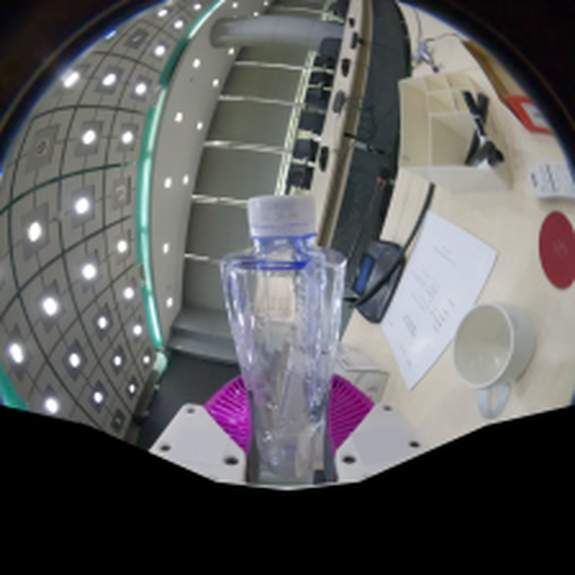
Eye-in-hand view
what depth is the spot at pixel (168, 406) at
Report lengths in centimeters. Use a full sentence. The range from the camera to the spot at pixel (168, 406) is 318.0 cm.
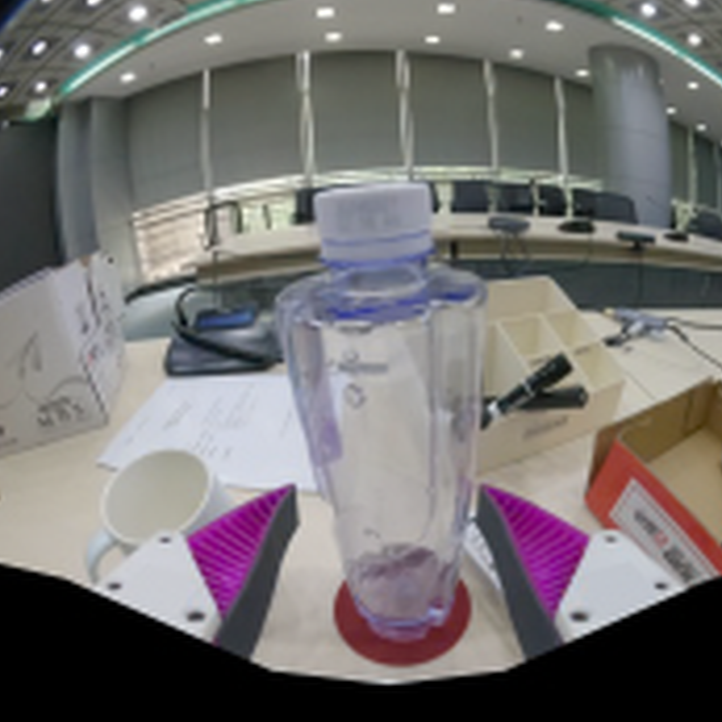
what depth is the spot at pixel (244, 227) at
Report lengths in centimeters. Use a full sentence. The range from the camera to the spot at pixel (244, 227) is 460.0 cm.
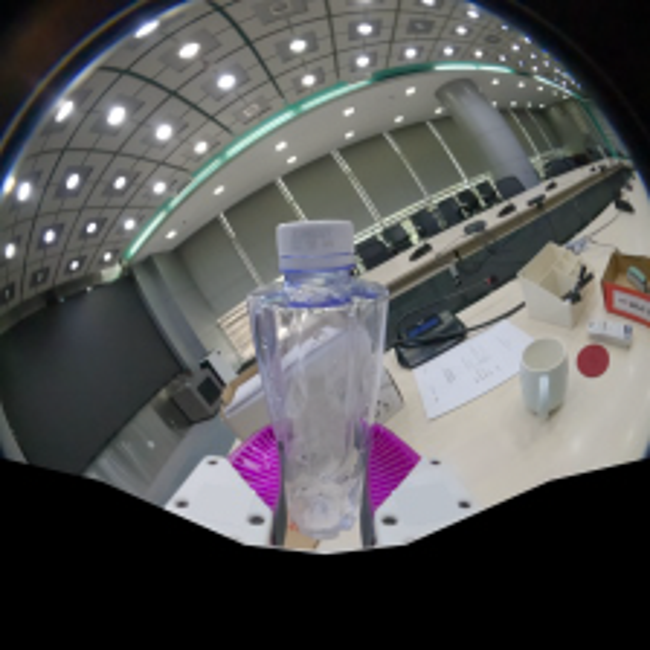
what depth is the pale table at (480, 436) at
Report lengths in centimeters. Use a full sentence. The range from the camera to the pale table at (480, 436) is 32.9 cm.
